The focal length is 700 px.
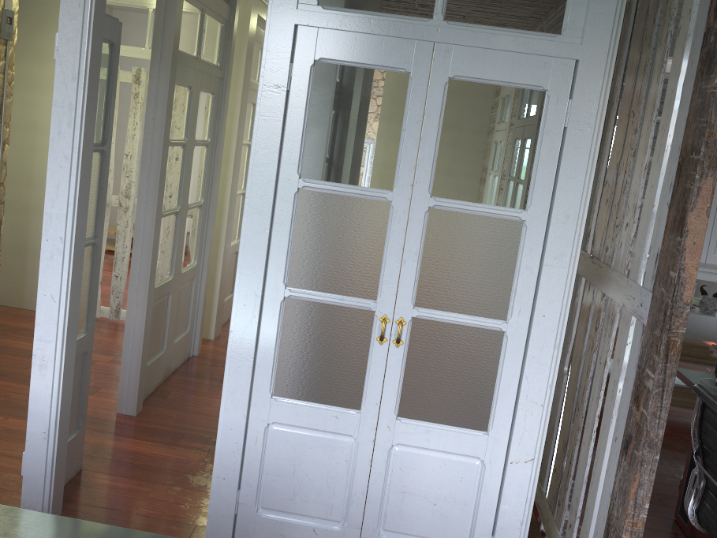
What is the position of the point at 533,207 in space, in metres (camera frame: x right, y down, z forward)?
(0.65, -0.23, 2.60)

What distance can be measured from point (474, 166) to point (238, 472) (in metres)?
1.54

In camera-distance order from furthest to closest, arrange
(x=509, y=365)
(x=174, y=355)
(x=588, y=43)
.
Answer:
1. (x=174, y=355)
2. (x=509, y=365)
3. (x=588, y=43)

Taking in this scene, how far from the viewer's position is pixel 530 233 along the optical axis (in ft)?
8.60

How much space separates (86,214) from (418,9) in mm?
1562

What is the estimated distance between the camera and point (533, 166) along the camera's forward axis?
259cm

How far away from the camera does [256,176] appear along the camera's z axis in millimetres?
2649

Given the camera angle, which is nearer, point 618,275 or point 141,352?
point 618,275

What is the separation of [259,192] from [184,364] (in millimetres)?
2803

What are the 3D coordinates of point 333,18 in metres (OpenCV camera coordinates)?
(-0.09, -0.92, 2.52)

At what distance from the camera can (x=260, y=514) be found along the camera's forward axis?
9.54ft

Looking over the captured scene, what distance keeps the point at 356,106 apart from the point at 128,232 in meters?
3.64

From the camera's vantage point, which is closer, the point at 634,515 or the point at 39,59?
the point at 634,515

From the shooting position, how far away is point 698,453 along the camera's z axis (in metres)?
2.85

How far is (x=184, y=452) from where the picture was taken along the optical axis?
12.5 ft

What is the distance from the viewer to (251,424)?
2839 millimetres

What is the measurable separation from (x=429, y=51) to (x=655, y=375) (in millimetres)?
1379

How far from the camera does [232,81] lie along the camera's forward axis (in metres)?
5.39

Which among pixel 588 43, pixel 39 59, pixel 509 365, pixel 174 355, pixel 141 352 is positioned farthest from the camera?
pixel 39 59

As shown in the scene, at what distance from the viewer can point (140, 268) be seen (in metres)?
4.00

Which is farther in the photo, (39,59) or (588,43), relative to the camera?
(39,59)

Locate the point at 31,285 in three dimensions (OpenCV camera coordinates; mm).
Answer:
(-2740, 135, 5816)

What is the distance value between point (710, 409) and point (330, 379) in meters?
1.47
